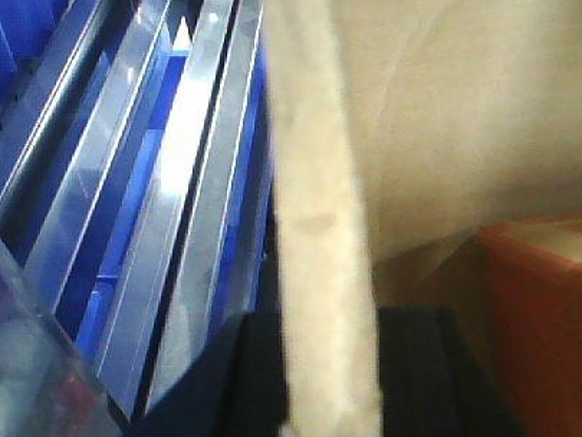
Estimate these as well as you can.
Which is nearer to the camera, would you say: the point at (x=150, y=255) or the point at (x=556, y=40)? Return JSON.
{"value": "point at (x=556, y=40)"}

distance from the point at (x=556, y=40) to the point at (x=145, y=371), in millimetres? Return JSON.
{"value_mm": 264}

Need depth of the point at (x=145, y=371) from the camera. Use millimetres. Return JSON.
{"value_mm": 386}

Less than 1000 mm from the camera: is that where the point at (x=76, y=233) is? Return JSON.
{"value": true}

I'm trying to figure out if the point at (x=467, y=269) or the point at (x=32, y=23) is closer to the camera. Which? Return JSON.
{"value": "point at (x=467, y=269)"}

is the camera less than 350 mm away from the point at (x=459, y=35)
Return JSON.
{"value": true}

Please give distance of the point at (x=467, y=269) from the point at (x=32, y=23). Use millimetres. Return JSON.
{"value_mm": 413}

